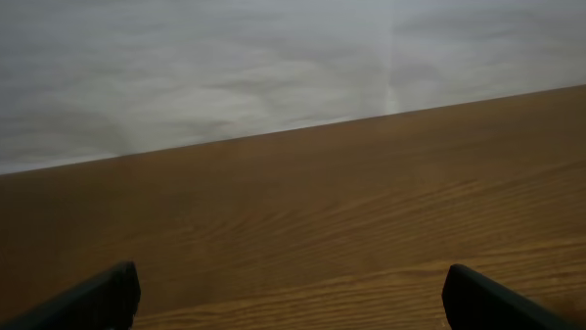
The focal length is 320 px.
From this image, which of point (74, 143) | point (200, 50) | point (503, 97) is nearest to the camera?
point (200, 50)

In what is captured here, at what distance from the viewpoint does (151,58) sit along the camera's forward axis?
1.822 ft

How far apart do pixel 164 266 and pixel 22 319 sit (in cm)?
31.2

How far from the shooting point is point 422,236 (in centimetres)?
34.9

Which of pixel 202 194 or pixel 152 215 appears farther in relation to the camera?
pixel 202 194

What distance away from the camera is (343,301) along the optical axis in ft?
0.948

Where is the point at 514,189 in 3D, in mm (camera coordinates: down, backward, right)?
(31, -403, 280)

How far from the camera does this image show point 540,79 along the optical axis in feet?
2.202

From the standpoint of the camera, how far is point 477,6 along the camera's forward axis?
22.97 inches

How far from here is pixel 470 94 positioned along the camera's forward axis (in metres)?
0.666

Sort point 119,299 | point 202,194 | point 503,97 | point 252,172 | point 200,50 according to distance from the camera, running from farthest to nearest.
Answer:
point 503,97, point 200,50, point 252,172, point 202,194, point 119,299

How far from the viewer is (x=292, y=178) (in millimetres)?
486

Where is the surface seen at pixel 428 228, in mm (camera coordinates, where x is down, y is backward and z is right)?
(72, -359, 152)

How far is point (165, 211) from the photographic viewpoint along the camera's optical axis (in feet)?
1.467

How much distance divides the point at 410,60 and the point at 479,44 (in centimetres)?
14.0

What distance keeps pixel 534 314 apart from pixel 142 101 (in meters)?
0.637

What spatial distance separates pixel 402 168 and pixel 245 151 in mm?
279

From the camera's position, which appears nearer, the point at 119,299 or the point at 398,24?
the point at 119,299

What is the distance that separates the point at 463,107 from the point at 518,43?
0.509 ft

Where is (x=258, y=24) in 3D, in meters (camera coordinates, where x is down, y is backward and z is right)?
(-0.245, -0.553, -0.060)

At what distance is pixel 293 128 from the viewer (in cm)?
65.4

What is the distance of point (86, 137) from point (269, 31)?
15.96 inches

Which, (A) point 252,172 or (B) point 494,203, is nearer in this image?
(B) point 494,203
